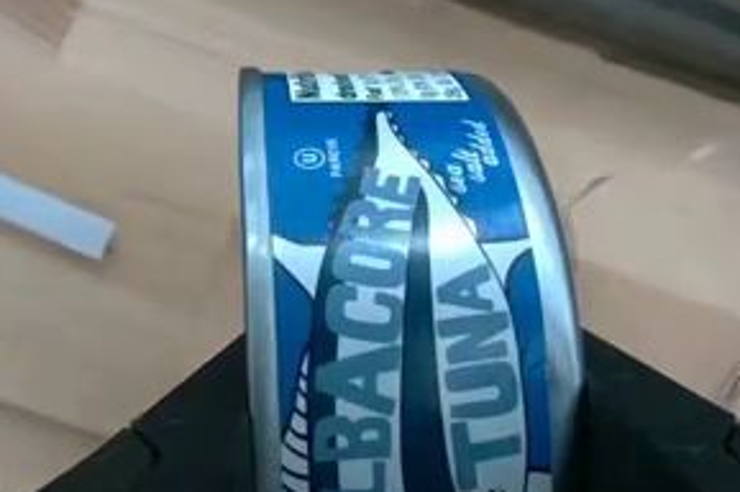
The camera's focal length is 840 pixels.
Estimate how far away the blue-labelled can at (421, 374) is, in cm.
8.5
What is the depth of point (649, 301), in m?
0.197
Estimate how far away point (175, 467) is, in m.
0.068
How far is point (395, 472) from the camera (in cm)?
8.0
